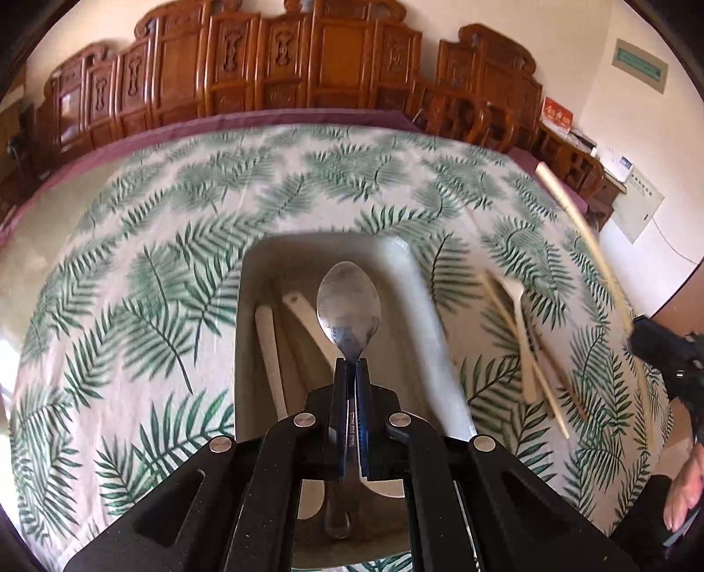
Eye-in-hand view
how far between the metal spoon at <348, 303> and the fern-print tablecloth at <131, 308>
A) 431 mm
B) 218 mm
C) 853 mm
D) 1687 mm
Answer:
B)
Depth ordering question: the metal spoon at <348, 303> in front of the point at <278, 94> relative to the camera?
A) No
B) Yes
Answer:
B)
depth from camera for the point at <168, 358>
A) 175 mm
B) 99 mm
Answer:
A)
Distance of the grey bin at <422, 308> from camera < 90 mm?
A) No
B) Yes
Answer:
A)
Report the depth value at the fern-print tablecloth at <131, 308>.
A) 403 mm
B) 193 mm
Answer:
B)
